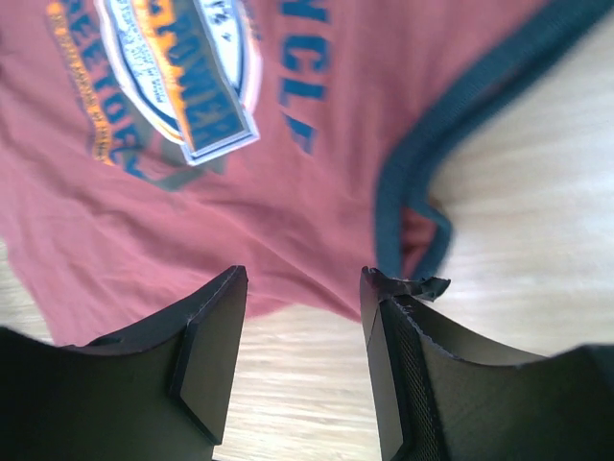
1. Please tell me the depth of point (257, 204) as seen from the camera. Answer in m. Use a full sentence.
Looking through the camera, point (257, 204) is about 0.262 m away.
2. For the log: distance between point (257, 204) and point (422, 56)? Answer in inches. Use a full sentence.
Taking depth into account, point (257, 204) and point (422, 56) are 5.4 in apart.
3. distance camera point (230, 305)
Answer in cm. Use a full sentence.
Seen from the camera, point (230, 305) lies at a depth of 11.9 cm.
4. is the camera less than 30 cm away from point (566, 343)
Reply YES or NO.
YES
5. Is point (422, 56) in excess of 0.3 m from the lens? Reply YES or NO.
NO
